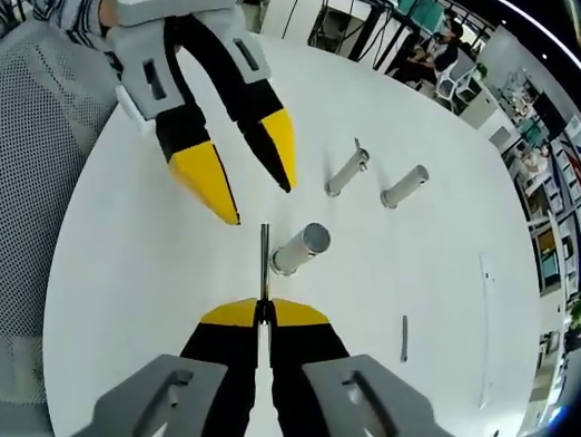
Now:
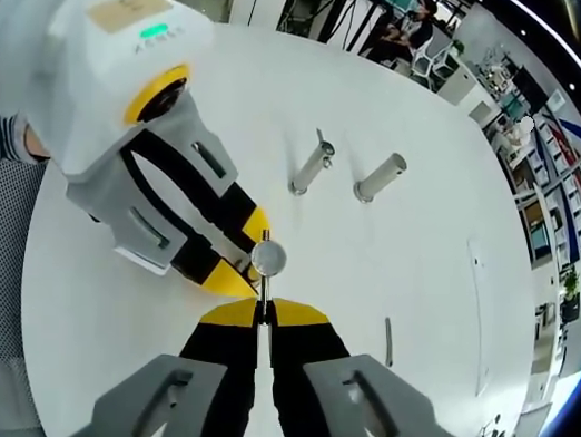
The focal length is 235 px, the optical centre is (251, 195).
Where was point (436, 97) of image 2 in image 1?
[458, 119]
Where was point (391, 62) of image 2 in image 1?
[416, 84]
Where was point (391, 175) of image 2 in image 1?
[415, 184]
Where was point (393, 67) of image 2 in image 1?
[418, 88]
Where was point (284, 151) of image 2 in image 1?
[320, 156]
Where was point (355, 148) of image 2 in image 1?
[382, 161]
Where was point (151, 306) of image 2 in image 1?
[191, 285]
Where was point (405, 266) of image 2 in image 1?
[423, 272]
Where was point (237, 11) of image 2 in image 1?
[270, 24]
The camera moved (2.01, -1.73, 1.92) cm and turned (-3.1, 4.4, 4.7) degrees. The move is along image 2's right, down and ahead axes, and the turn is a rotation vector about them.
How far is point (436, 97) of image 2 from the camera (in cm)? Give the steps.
Match in image 1: (458, 119)
Lens distortion: too large to triangulate
Depth ≈ 49.7 cm
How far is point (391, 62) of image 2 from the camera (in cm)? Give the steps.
Match in image 1: (416, 84)
Lens distortion: too large to triangulate
Depth ≈ 170.1 cm
